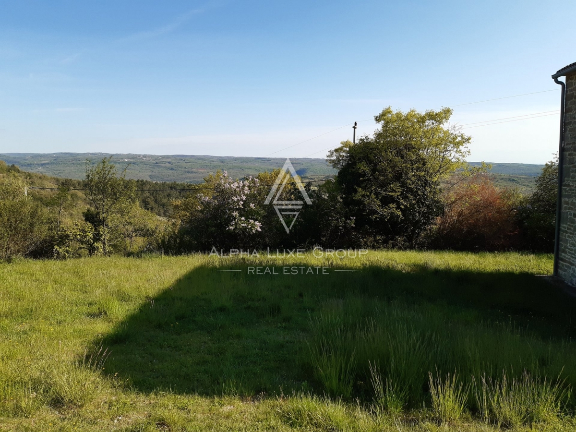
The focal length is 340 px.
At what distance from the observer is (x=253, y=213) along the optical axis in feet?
46.2

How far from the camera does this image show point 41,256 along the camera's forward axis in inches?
556

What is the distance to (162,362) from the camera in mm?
4355

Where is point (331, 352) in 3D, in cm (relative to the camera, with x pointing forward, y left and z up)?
(425, -56, -173)

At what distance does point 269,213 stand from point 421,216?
6.86 m

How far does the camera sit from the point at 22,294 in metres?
6.73

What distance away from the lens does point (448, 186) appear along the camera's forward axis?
15953 millimetres

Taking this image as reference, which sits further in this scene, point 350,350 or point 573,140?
point 573,140

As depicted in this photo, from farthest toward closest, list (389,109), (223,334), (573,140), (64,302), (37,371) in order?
(389,109) → (573,140) → (64,302) → (223,334) → (37,371)

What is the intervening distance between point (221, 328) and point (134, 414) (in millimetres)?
2493

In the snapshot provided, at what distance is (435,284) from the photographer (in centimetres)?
849

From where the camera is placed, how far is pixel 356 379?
4.04m

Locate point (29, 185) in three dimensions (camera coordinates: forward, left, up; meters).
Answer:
(17.28, 13.29, 1.59)

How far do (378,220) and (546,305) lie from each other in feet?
26.9

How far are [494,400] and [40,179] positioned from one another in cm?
6631

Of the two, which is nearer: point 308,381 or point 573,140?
point 308,381

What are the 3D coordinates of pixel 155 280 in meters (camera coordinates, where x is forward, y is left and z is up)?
(8.19, 3.23, -1.57)

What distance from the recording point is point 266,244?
15.2 m

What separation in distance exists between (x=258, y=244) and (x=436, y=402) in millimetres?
11946

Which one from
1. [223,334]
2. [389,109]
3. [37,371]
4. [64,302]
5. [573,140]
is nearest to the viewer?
[37,371]

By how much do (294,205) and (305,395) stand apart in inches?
487

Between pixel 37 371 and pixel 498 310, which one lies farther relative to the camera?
pixel 498 310

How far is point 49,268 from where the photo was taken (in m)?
9.16
